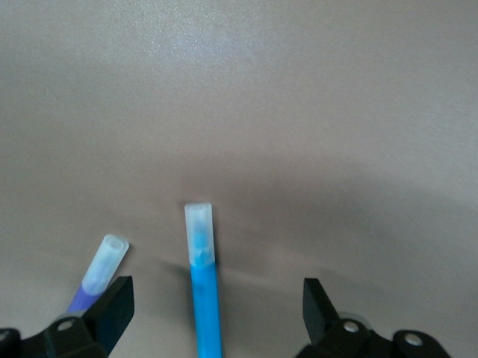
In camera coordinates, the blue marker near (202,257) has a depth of 17 cm.
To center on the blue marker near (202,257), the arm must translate left.
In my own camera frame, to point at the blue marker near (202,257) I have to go up.
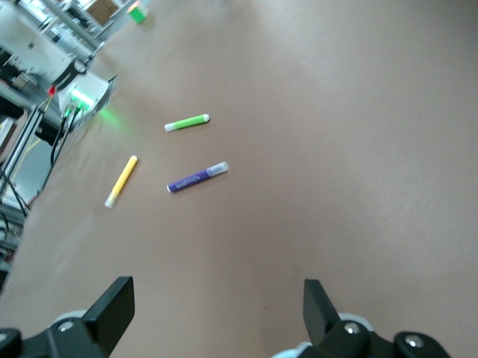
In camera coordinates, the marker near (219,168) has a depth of 49 cm.
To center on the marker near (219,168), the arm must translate left.
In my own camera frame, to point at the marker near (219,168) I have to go up.
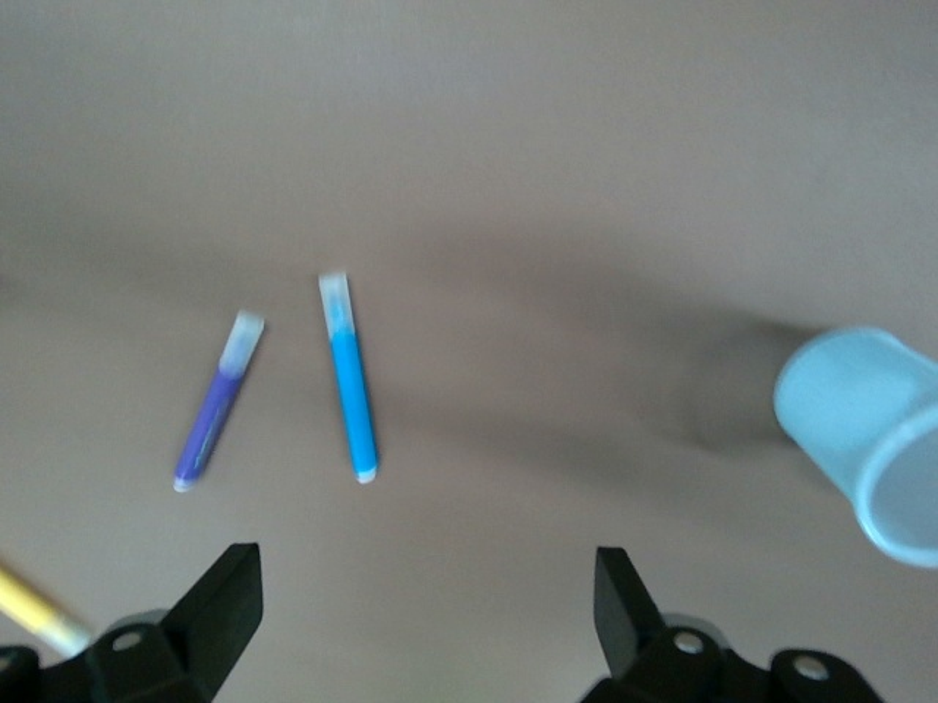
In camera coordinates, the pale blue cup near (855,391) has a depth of 28 cm.
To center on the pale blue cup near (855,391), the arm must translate right.
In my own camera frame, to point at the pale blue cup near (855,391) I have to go up.
